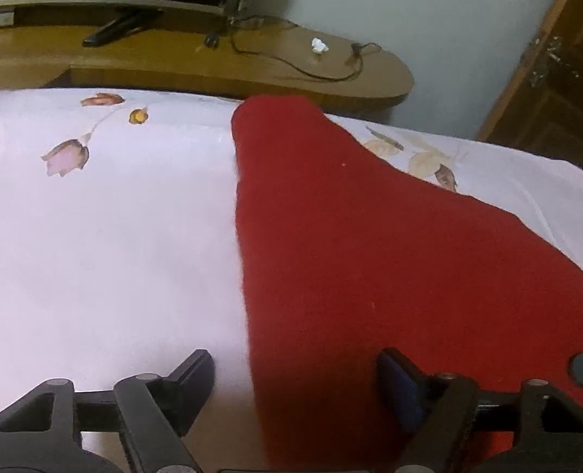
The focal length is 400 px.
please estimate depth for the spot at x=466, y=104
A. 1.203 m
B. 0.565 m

A

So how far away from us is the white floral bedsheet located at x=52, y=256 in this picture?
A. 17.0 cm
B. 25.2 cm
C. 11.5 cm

A

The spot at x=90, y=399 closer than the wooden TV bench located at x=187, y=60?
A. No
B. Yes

B

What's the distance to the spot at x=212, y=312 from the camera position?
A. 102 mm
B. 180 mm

B

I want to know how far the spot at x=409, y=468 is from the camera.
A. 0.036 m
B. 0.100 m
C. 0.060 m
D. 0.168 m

C

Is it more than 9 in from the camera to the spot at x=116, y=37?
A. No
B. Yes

B

